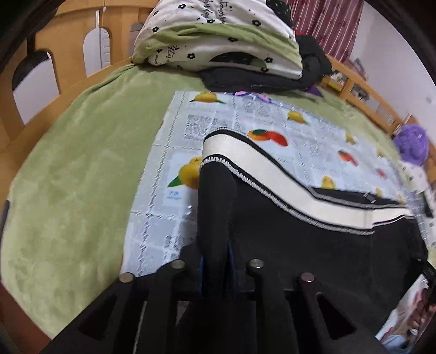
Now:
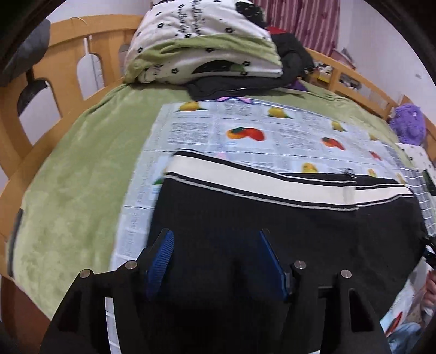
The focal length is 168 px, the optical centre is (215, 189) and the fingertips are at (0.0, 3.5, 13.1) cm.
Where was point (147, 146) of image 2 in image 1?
[158, 139]
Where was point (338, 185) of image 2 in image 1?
[360, 209]
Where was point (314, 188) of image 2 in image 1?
[340, 210]
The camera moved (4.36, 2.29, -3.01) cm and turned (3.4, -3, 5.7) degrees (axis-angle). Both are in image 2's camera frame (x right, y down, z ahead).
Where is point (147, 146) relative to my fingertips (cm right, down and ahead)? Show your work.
In image 1: (158, 139)
Lens distortion: too large to triangulate
Depth ≈ 29.9 cm
Right of the camera ≈ -13.2 cm
Down from the camera ≈ -8.3 cm
From the fingertips = (right, down, depth) − fingertips = (-13.2, -8.3, 29.9) − (0.0, 3.5, 13.1) = (-13.2, -11.8, 16.8) cm
Would closing now pinch that exact spot? no
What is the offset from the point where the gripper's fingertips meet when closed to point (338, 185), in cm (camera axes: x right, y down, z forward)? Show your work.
In image 1: (360, 209)
Lens distortion: too large to triangulate
Depth ≈ 20.6 cm
Right of the camera ≈ 18.7 cm
Down from the camera ≈ -0.6 cm
From the fingertips = (right, down, depth) − fingertips = (18.7, -0.6, 20.6) − (0.0, 3.5, 13.1) = (18.7, -4.1, 7.5) cm
Would closing now pinch that exact spot? no
